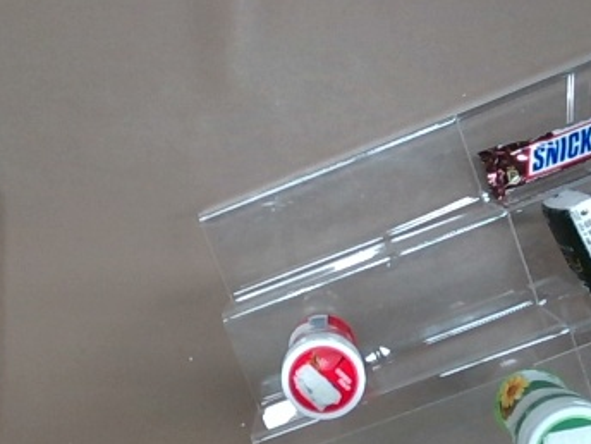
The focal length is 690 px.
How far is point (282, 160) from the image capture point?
0.560 m

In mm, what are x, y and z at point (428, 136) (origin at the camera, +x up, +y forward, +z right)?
(68, 548, 106)

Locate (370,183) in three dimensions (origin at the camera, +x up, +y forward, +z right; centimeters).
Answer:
(3.1, 55.4, 6.0)

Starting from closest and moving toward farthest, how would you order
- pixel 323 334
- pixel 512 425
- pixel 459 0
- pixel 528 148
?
pixel 512 425 < pixel 323 334 < pixel 528 148 < pixel 459 0

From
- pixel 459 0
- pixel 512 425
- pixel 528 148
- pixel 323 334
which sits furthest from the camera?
pixel 459 0

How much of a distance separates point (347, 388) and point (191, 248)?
22.7cm

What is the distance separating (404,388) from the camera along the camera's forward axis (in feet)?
1.826

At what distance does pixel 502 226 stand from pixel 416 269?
77 millimetres

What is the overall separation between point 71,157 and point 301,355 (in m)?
0.294

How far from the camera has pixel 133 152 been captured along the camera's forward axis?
1.865 feet

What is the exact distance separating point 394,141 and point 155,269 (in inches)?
8.82

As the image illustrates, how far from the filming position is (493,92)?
54.6 centimetres

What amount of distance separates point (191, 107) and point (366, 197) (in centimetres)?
16.0

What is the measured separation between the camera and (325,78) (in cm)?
55.3

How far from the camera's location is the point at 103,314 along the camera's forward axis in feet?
1.904

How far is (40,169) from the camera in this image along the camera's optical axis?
1.890ft

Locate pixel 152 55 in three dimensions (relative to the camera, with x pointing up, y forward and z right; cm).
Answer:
(13.3, 56.1, -11.6)

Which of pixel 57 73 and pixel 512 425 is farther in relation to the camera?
pixel 57 73

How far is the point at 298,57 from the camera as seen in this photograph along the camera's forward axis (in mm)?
554

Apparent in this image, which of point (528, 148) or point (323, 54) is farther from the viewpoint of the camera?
point (323, 54)

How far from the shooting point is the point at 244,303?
56.1 cm

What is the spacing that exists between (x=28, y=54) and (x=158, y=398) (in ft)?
1.003

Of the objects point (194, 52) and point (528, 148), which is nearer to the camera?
point (528, 148)
